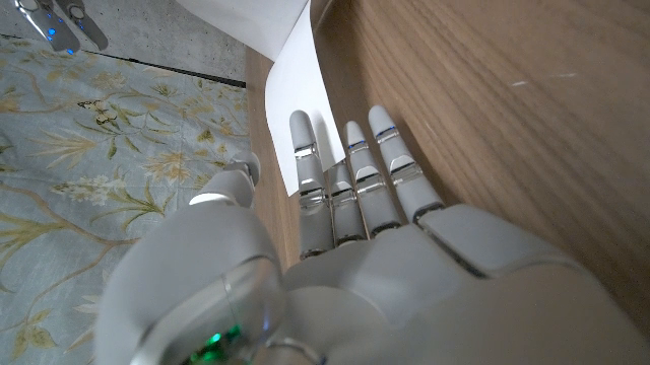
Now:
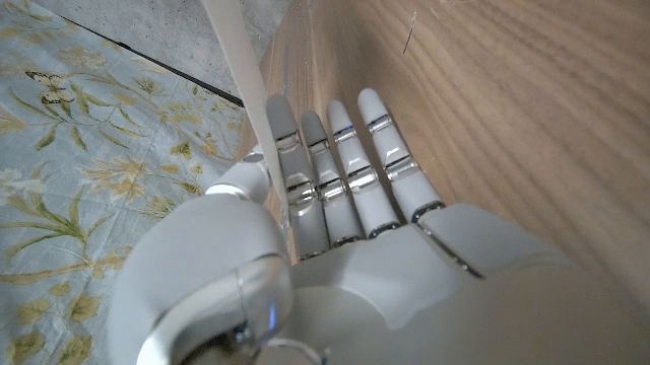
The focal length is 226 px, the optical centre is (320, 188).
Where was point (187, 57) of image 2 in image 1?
[186, 54]
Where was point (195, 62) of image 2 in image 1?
[193, 57]
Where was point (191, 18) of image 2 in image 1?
[181, 17]
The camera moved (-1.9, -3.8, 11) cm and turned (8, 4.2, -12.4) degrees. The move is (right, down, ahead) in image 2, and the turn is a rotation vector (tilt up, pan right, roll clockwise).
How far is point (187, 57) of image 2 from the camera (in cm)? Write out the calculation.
Match in image 1: (186, 54)
Lens distortion: small, but non-square pixels can throw off triangulation
Estimated depth ~ 73.0 cm
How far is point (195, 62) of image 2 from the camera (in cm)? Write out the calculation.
Match in image 1: (193, 57)
Lens distortion: small, but non-square pixels can throw off triangulation
Estimated depth ~ 74.2 cm
